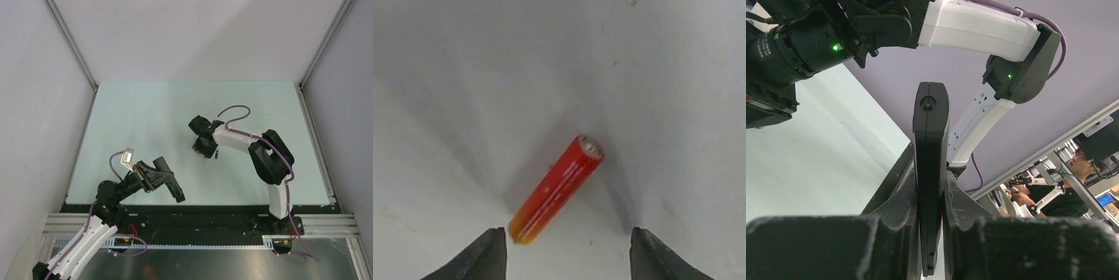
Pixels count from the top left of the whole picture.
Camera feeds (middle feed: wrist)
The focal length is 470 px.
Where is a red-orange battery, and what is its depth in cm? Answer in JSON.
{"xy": [555, 190], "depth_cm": 14.5}
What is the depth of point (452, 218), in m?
0.168
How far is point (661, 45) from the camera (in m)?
0.119
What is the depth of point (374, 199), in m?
0.171
